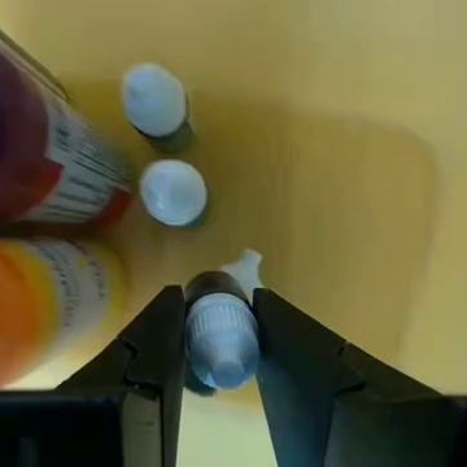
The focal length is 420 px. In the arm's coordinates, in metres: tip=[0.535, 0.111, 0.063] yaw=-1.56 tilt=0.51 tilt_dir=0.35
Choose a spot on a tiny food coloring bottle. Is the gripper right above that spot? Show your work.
Tiny food coloring bottle: pixel (222, 334)
Where the gripper would land: (227, 311)
Gap right in the picture: about 0.001 m
Gap up in the picture: about -0.003 m
Picture right, in the arm's axes = (cos(yaw), sin(yaw)) = (cos(-1.56), sin(-1.56)) = (0.011, -1.000)
Picture up, in the arm's axes = (-sin(yaw), cos(yaw)) = (1.000, 0.011)
Move = gap right * picture right + gap up * picture up = 0.001 * (0.011, -1.000) + (-0.003) * (1.000, 0.011) = (-0.003, -0.001) m
Goal = tip + move = (0.535, 0.111) + (-0.003, -0.001) = (0.532, 0.110) m
Distance to move = sqrt((-0.003)^2 + (-0.001)^2) = 0.003 m
Lined up (within 0.02 m)? 0.003 < 0.02, so yes
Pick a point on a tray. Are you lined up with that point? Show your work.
Tray: pixel (340, 169)
Where the gripper would land: (227, 311)
Gap right in the picture: about 0.036 m
Gap up in the picture: about 0.047 m
Picture right, in the arm's axes = (cos(yaw), sin(yaw)) = (cos(-1.56), sin(-1.56)) = (0.011, -1.000)
Picture up, in the arm's axes = (-sin(yaw), cos(yaw)) = (1.000, 0.011)
Move = gap right * picture right + gap up * picture up = 0.036 * (0.011, -1.000) + 0.047 * (1.000, 0.011) = (0.047, -0.035) m
Goal = tip + move = (0.535, 0.111) + (0.047, -0.035) = (0.582, 0.076) m
Distance to move = sqrt(0.047^2 + (-0.035)^2) = 0.059 m
Lined up (within 0.02 m)? 0.059 >= 0.02, so no
